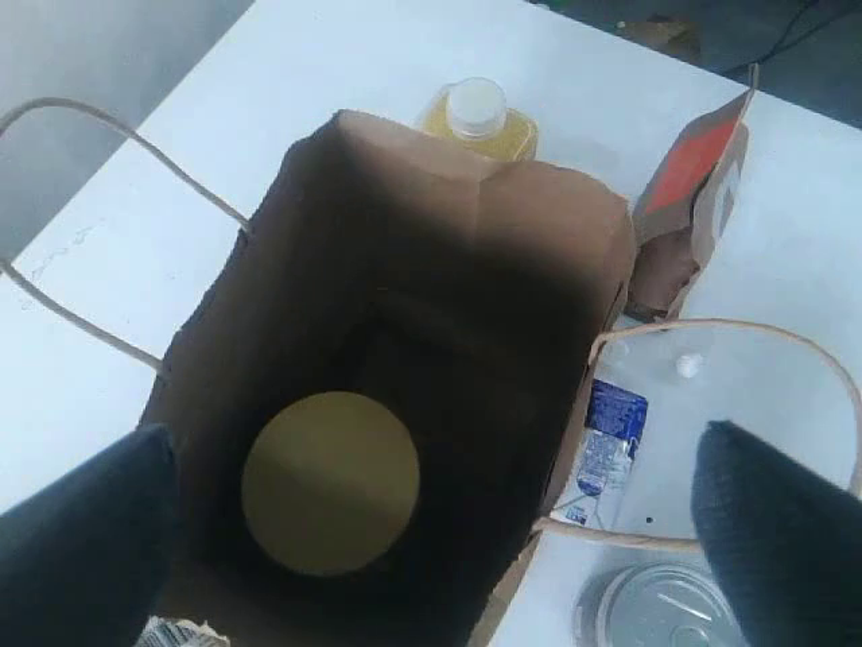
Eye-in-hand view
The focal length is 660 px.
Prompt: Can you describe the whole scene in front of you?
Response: I'm looking down into an open brown paper bag with looped handles, and there is a pale round object inside it. Around it on a white table are a bottle of yellow liquid, a smaller paper package with an orange-red patch, a blue and clear packet and a round clear-lidded container. Two dark gripper fingers show at the left and right edges.

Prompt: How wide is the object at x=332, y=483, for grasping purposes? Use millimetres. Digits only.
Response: 92

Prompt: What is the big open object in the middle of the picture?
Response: A brown paper bag with handles

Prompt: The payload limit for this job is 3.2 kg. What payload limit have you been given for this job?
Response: My payload limit for this job is 3.2 kg.

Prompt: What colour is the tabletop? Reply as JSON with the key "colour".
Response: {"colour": "white"}

